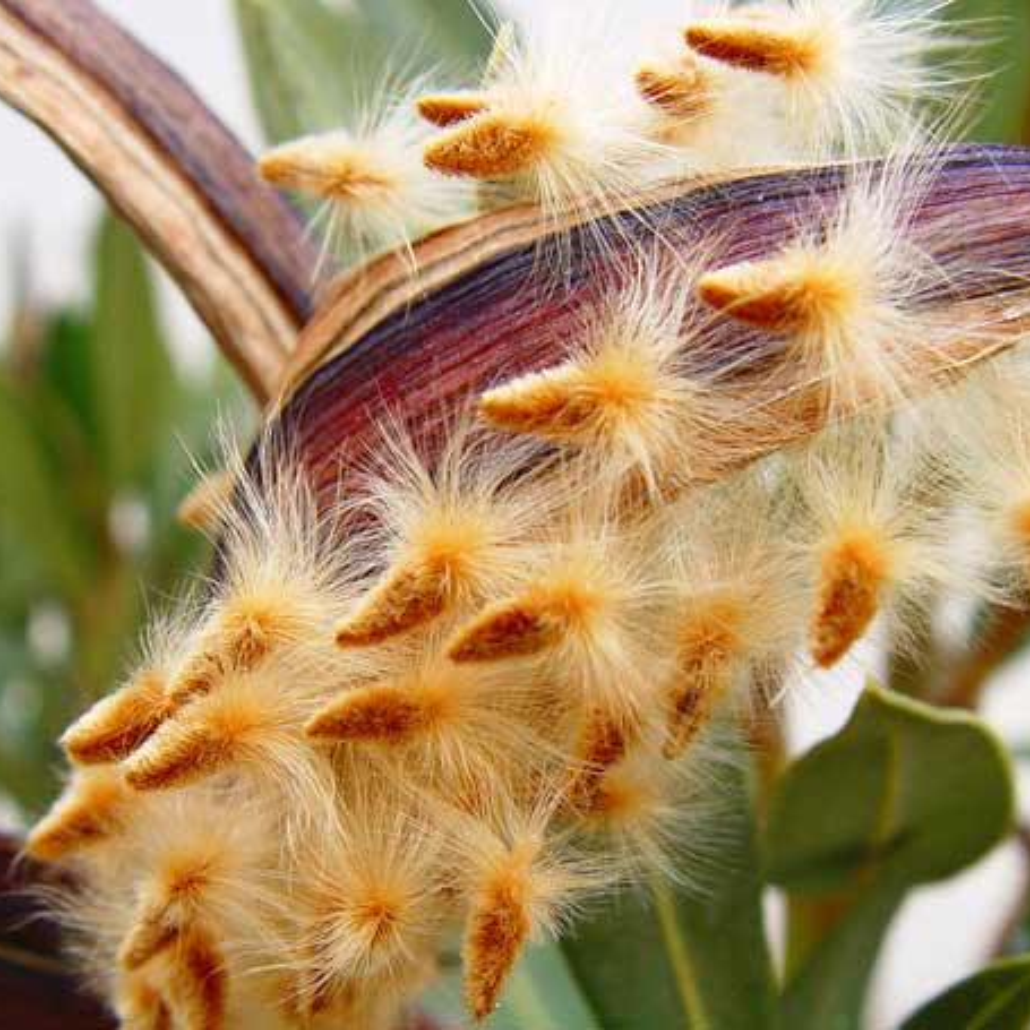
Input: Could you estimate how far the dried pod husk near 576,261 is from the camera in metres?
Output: 0.166 m.
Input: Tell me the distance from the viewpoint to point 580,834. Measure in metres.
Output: 0.171 m.
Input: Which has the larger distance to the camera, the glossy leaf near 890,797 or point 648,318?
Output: The glossy leaf near 890,797.
